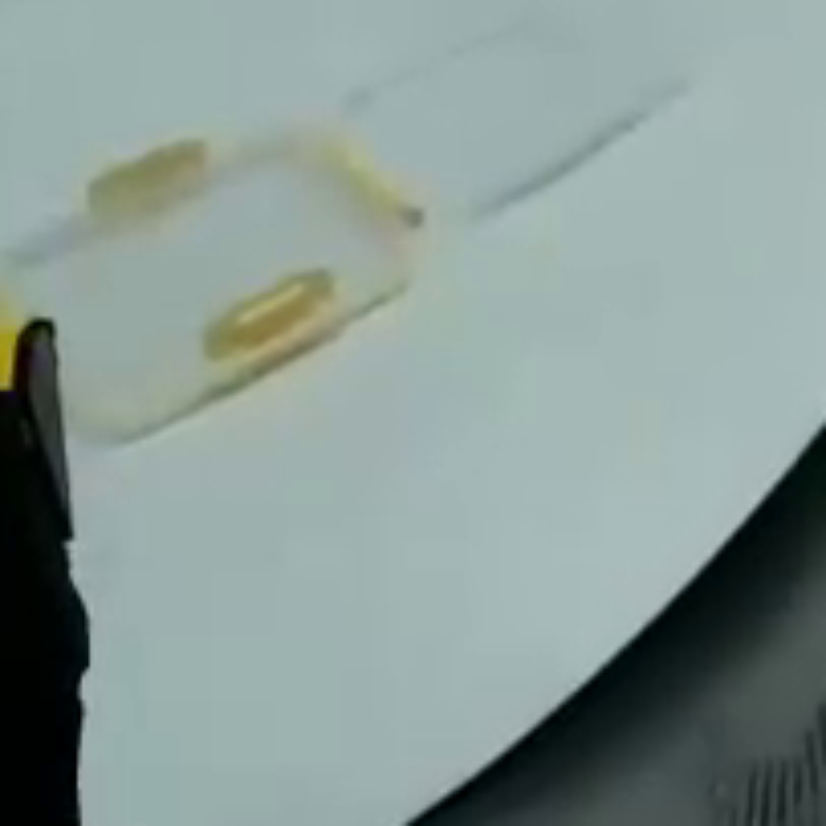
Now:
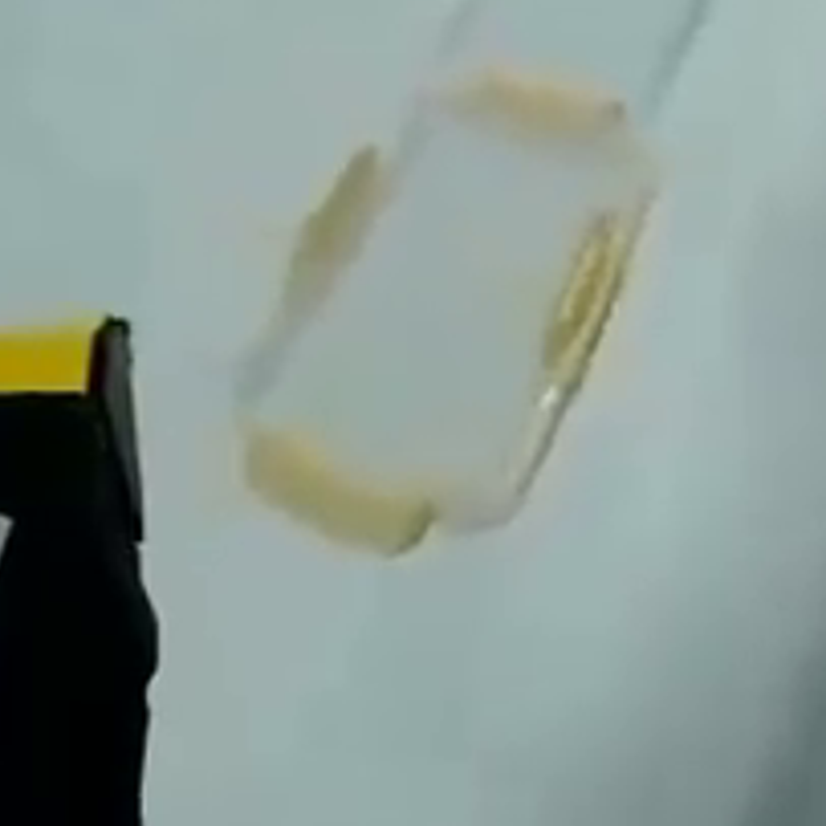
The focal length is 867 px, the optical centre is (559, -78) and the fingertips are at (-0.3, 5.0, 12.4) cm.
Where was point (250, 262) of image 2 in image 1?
[68, 176]
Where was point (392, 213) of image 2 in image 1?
[196, 205]
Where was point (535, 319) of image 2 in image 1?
[212, 311]
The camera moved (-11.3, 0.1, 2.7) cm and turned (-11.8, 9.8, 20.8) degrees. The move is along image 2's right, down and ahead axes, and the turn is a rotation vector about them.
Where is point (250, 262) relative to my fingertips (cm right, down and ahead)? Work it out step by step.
Match in image 1: (68, 176)
Lens distortion: too large to triangulate
Depth ≈ 30.8 cm
Right of the camera ≈ -12.2 cm
Down from the camera ≈ 13.4 cm
Offset = (right, down, depth) - fingertips = (-12.2, 13.4, 30.8) - (-0.3, 5.0, 12.4) = (-11.9, 8.4, 18.4) cm
Between the fingers? no
